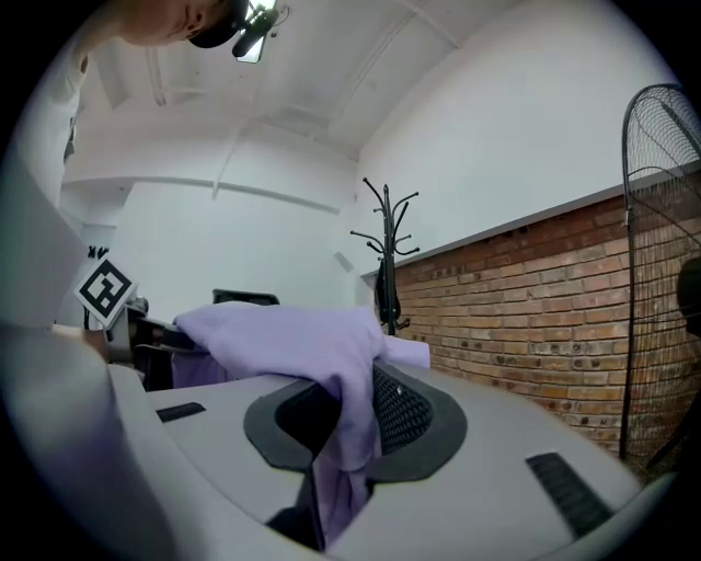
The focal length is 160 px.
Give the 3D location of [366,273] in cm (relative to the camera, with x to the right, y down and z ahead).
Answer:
(9.2, -5.1, 144.7)

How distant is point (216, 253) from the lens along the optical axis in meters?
1.094

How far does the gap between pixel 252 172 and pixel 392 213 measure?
1440mm

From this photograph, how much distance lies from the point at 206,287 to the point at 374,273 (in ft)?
4.541

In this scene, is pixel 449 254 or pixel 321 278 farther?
pixel 321 278

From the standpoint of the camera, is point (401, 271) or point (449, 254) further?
point (401, 271)

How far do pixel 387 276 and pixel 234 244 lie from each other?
1.260 metres

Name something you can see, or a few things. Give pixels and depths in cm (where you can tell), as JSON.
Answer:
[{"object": "coat rack", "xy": [389, 263], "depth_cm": 72.0}, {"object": "cloth", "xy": [345, 438]}]

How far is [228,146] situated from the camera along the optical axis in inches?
44.54

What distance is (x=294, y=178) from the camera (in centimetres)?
145.8

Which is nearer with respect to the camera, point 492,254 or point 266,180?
point 492,254

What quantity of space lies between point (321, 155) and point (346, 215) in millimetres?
828

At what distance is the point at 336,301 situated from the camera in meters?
1.528

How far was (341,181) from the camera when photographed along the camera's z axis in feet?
5.626

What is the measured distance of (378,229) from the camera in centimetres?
133.5

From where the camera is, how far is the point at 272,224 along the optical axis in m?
1.359

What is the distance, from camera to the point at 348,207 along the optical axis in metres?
1.707

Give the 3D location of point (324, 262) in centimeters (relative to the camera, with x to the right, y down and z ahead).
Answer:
(-29.6, -15.9, 154.3)
